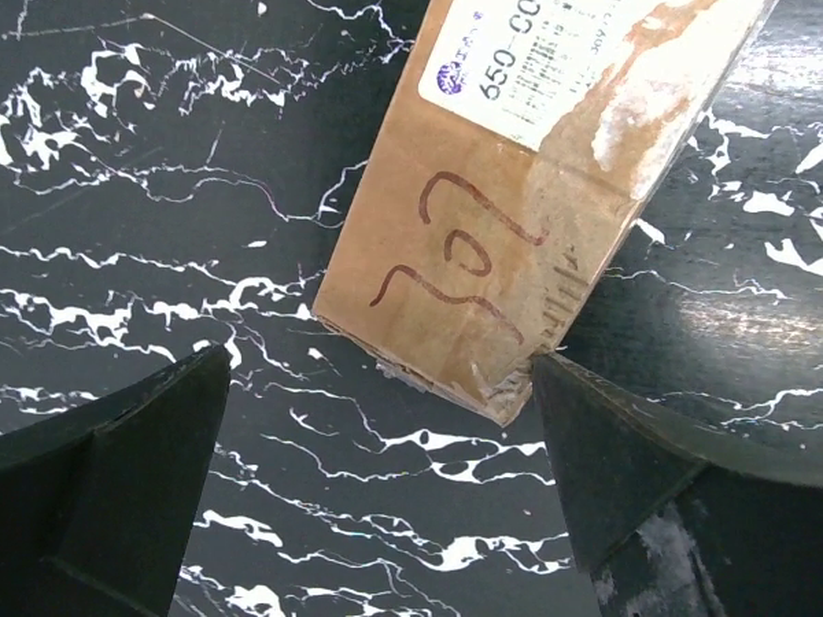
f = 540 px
the box seen at (558,78) forward separation from the jaw tips along the approach axis: 4cm
TCP lateral offset to the box seen at (558,78): Right 4cm
